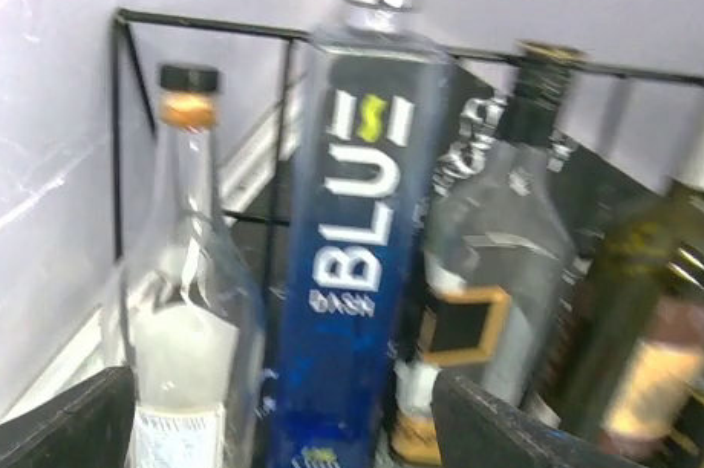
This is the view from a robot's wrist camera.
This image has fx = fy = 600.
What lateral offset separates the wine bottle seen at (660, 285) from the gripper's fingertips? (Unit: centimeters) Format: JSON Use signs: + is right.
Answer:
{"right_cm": 19.1}
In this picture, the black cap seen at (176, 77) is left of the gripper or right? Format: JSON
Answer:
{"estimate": "left"}
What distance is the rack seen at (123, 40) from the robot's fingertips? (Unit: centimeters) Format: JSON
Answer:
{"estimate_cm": 23.8}
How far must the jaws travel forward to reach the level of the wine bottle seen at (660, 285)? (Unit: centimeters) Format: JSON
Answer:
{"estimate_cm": 12.4}
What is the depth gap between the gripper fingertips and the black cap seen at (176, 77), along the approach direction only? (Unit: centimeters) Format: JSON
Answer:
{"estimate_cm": 16.9}
